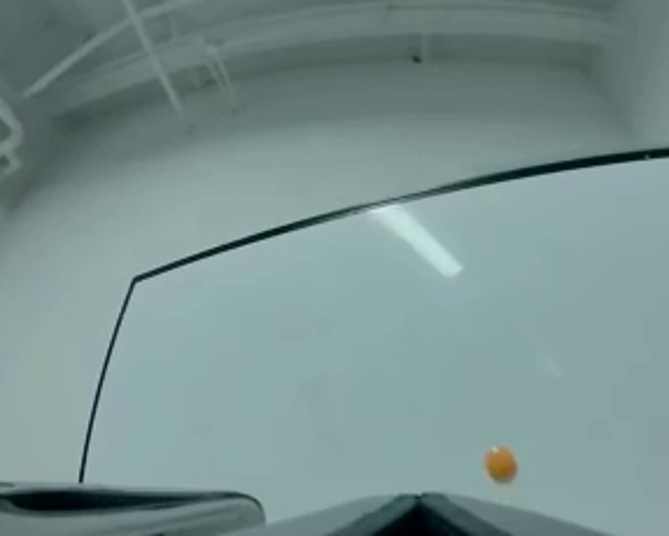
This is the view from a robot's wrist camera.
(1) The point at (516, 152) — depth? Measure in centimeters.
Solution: 134.4
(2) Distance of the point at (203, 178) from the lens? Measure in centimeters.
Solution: 166.2
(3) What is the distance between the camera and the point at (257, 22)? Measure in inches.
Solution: 67.4
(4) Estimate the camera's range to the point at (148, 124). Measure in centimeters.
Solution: 214.1
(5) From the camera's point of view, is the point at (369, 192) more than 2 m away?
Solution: no
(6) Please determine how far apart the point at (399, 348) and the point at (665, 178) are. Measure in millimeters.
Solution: 438
